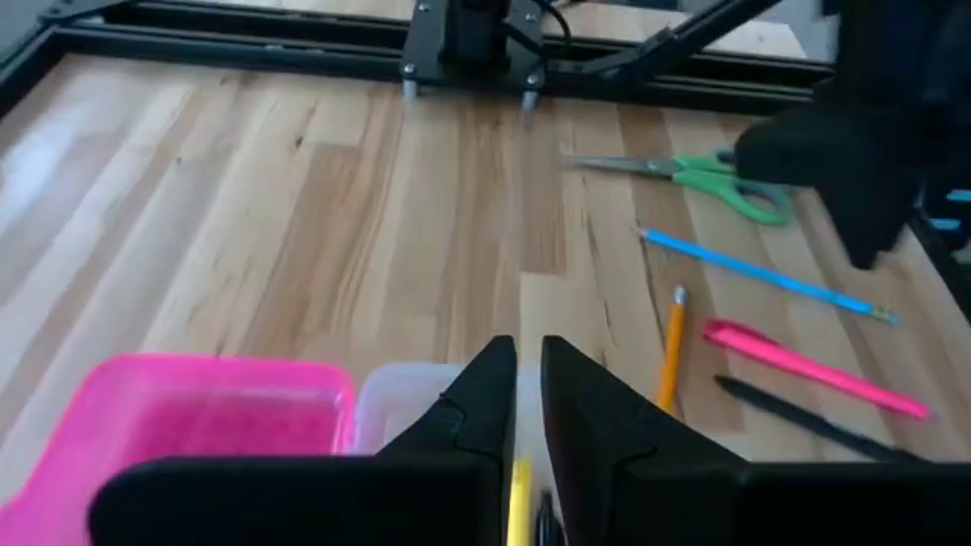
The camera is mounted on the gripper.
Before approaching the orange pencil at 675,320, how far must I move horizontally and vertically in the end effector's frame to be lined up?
0.114 m right; 0.084 m down.
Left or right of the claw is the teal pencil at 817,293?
Right.
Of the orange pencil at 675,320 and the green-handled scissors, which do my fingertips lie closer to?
The orange pencil.
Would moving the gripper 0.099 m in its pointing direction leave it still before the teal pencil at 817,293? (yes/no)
Yes.
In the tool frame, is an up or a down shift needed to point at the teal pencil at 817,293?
Down.
